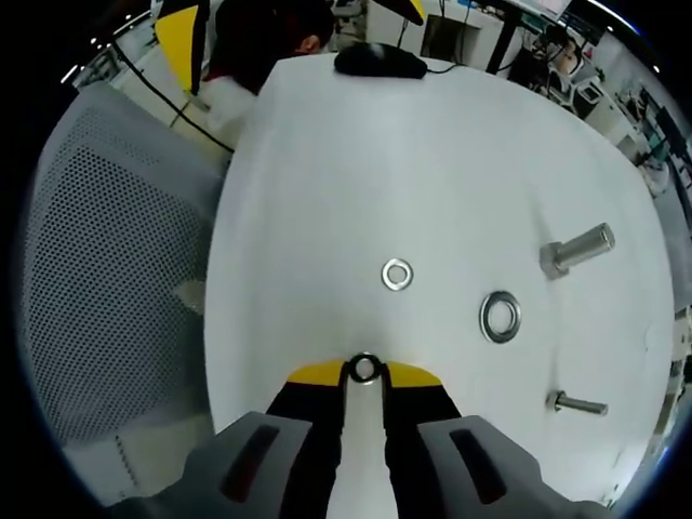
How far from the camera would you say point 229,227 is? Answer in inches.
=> 5.7 inches.
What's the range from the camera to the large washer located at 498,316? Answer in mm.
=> 126 millimeters.
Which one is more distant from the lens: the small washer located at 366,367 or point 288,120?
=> Point 288,120.
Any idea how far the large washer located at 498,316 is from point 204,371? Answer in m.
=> 0.205 meters.
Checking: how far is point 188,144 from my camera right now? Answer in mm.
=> 127 millimeters.
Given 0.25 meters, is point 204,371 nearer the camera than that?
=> Yes.
